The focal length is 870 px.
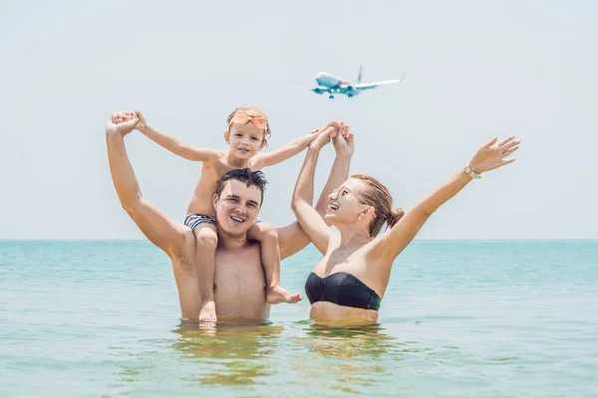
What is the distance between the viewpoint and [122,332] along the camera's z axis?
740cm

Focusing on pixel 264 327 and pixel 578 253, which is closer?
pixel 264 327

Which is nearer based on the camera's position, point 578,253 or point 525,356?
point 525,356

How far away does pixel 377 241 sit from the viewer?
636 centimetres

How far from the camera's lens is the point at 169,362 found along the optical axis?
541 cm

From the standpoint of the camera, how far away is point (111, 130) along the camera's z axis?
20.8ft

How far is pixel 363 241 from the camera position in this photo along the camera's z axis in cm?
670

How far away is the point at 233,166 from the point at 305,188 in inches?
24.4

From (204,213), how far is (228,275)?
640 millimetres

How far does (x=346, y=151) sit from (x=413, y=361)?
7.71ft

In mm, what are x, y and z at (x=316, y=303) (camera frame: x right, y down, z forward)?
(134, 809, 6680)

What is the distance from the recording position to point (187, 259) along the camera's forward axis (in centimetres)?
667

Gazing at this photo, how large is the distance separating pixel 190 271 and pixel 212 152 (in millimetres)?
1091

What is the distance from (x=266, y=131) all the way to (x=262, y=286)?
1.27m

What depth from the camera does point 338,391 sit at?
15.3 feet

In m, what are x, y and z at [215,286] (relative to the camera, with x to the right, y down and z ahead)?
(-0.64, 0.67, 6.68)

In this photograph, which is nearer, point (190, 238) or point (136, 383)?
point (136, 383)

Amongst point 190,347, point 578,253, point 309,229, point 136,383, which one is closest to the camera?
point 136,383

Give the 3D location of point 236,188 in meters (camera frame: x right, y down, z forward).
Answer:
(-0.47, -0.08, 6.58)

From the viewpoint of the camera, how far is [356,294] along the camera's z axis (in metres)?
6.37

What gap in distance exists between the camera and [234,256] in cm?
678

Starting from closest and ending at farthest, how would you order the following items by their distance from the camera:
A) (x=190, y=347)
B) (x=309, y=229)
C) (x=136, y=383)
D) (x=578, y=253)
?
(x=136, y=383), (x=190, y=347), (x=309, y=229), (x=578, y=253)

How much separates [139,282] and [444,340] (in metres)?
12.5
